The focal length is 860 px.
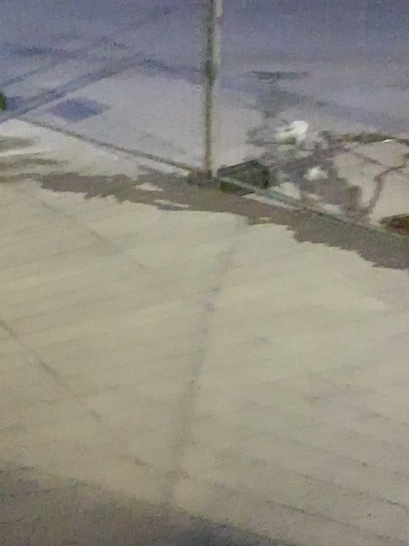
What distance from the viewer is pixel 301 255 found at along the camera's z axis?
4475 millimetres

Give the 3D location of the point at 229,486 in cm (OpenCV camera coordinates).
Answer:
(7, 62, 247)

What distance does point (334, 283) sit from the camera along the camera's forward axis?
4.08 metres

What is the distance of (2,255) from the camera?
453 centimetres

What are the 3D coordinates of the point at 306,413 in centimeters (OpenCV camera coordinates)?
(34, 48, 288)

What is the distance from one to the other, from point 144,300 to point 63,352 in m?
0.63

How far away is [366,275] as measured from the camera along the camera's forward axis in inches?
165

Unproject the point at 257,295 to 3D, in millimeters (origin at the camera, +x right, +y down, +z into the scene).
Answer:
(245, 107, 3944)

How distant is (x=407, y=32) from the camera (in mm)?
4491

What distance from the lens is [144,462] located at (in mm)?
2591

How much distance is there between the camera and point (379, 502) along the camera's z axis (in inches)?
94.1

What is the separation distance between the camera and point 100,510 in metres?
2.35

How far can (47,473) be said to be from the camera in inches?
99.7
